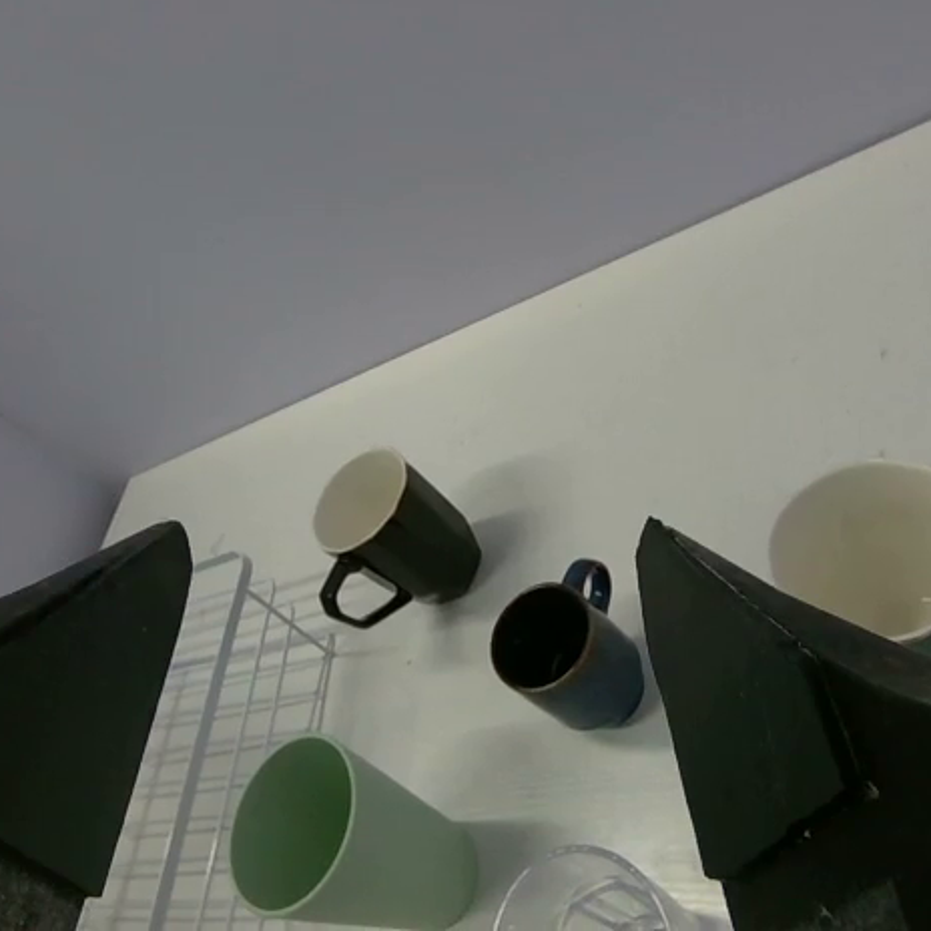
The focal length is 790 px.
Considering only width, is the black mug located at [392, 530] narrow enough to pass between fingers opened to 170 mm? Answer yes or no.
yes

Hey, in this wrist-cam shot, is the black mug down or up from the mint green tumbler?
up

